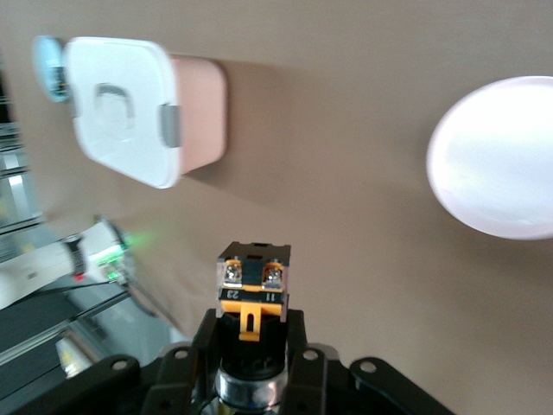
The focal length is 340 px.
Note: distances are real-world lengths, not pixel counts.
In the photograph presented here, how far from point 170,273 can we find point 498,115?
0.85 metres

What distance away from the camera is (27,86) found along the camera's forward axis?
1.20 metres

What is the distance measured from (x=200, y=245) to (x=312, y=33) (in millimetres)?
537

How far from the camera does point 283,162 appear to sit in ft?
1.95

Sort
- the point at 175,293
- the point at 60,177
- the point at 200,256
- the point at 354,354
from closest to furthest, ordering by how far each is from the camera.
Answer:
1. the point at 354,354
2. the point at 200,256
3. the point at 175,293
4. the point at 60,177

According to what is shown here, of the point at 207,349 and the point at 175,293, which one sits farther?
the point at 175,293

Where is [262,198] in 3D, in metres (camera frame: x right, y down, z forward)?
(-0.032, -0.020, 0.652)

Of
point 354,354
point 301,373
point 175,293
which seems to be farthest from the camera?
point 175,293

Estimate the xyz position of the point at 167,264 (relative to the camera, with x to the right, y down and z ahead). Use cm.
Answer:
(-31.6, 15.9, 94.5)

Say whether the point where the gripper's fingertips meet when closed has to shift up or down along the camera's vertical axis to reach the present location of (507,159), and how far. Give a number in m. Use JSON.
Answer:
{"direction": "up", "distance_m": 0.118}

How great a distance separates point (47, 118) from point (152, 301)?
742mm

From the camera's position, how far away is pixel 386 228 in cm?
51.4

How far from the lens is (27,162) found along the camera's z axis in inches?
55.91

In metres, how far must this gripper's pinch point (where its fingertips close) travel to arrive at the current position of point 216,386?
0.03

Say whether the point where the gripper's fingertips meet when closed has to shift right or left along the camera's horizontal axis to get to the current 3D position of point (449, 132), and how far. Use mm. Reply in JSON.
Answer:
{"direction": "right", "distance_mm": 224}

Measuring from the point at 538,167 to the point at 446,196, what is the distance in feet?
0.33

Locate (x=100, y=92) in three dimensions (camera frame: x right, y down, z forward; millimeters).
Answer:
(-327, -213, 609)

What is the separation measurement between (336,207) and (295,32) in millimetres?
283

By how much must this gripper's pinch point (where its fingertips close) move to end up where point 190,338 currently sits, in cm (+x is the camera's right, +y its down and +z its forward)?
(-25.0, 32.3, 82.0)

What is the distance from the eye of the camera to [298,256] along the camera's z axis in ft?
2.09

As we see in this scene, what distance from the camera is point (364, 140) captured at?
496 millimetres

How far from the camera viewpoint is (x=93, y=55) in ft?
1.93

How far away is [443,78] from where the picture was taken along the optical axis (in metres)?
0.41

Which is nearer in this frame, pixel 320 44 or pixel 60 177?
pixel 320 44

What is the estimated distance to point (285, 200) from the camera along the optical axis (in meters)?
0.62

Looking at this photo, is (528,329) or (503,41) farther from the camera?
(528,329)

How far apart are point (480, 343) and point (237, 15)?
642 millimetres
